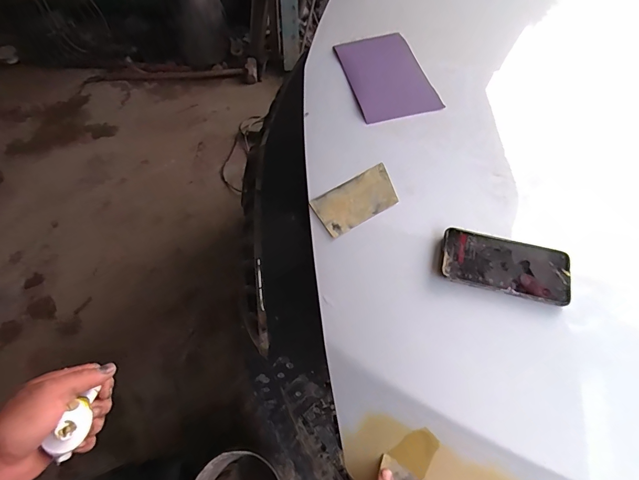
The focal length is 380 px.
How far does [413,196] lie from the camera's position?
55.8 centimetres

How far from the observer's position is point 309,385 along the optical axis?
64.1cm

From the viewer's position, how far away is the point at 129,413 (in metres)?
1.389

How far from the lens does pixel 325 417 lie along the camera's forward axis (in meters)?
0.621

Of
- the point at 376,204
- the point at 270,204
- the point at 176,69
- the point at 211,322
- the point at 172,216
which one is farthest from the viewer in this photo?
the point at 176,69

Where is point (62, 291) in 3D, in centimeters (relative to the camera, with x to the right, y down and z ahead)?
(-111.8, 22.3, 164.2)

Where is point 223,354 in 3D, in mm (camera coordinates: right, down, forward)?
(-383, 456, 1500)

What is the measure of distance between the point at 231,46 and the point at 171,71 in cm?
41.0

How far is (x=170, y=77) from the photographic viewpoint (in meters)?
2.362

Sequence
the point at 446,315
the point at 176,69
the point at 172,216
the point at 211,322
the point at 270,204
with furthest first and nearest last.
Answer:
the point at 176,69 > the point at 172,216 > the point at 211,322 > the point at 270,204 > the point at 446,315

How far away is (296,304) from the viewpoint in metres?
0.704

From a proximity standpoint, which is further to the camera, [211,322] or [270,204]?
[211,322]

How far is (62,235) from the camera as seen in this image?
72.03 inches

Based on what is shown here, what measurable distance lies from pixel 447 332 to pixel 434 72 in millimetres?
478

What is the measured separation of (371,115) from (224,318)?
118.7 cm

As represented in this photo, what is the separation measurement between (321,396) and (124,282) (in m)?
1.319

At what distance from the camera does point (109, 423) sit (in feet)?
4.441

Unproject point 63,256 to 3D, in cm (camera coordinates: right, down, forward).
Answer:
(-117.9, 7.4, 173.4)

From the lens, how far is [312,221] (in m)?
0.551

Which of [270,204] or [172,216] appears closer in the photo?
[270,204]

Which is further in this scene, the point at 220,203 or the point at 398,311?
the point at 220,203

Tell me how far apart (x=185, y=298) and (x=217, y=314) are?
162 mm

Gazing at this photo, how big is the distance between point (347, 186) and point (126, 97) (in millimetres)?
2313
